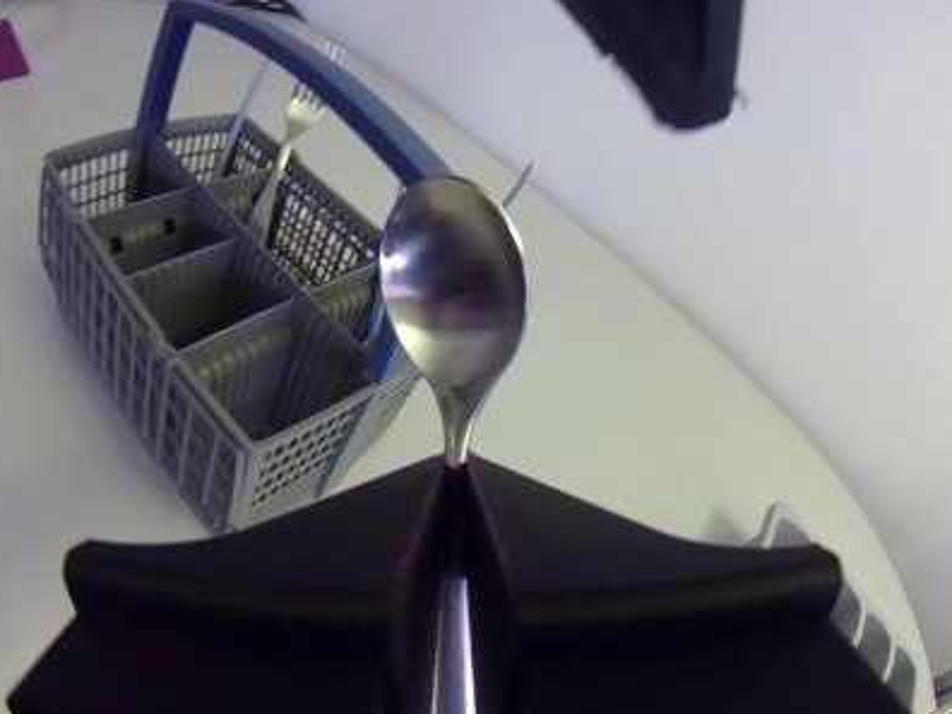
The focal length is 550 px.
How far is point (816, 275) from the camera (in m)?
0.582
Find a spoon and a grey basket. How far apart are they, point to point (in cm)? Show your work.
Spoon: pixel (453, 270), depth ≈ 8.9 cm
Grey basket: pixel (155, 292), depth ≈ 23.8 cm
Gap in the image plane ≈ 14.9 cm
Depth gap = 23.8 − 8.9 = 14.9 cm
Straight-line distance = √(gap in the image plane² + depth gap²) = √(14.9² + 14.9²) = 21.1 cm
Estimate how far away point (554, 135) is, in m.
0.732
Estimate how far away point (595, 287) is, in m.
0.628
